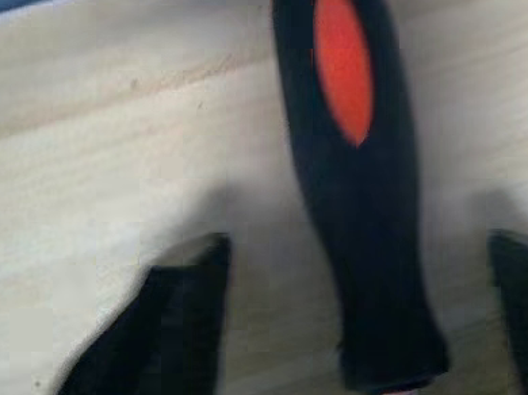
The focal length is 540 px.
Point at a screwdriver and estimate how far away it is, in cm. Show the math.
Location: (337, 52)
Edge pixels: (320, 239), (417, 223)
Size in the image = √((417 − 320)² + (239 − 223)²) = 98 px
Physical size ≈ 1.9 cm
Distance = focal length × physical size / size in the image = 540 × 1.9 / 98 = 10.5 cm
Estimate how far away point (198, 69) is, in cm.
12.4
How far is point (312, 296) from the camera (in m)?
0.107
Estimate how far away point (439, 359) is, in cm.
9.1
